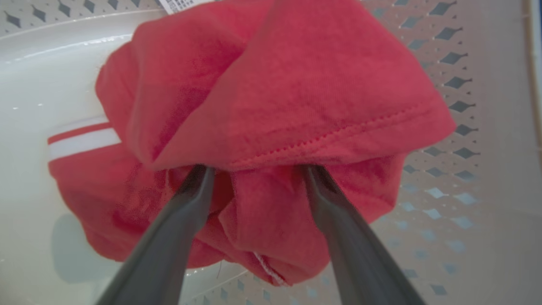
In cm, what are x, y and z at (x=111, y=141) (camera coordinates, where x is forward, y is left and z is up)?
(14.0, 9.9, 0.7)

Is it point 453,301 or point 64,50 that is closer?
point 453,301

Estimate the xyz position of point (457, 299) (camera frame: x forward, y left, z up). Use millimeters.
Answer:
(111, -90, -71)

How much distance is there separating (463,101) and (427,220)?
0.225ft

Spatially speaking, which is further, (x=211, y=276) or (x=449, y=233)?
(x=211, y=276)

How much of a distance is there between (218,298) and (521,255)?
16.7 centimetres

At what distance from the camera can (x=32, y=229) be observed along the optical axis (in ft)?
0.45

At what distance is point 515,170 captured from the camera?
0.335 feet

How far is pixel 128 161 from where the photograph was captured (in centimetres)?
13.2

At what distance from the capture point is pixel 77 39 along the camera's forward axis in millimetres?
132

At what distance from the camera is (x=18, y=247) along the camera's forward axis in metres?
0.13

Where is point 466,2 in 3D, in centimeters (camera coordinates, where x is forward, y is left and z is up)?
(9.6, -8.6, 6.6)

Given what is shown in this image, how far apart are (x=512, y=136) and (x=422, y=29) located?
0.07m

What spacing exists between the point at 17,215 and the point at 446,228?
25.2 cm

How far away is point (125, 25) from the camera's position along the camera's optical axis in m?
0.14

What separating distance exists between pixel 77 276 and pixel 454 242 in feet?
0.75

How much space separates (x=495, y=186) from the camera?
10.9 centimetres

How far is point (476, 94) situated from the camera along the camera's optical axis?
0.11 meters

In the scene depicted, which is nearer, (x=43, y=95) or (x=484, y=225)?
(x=484, y=225)

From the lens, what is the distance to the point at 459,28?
0.10m

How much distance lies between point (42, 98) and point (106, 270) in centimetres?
11.9
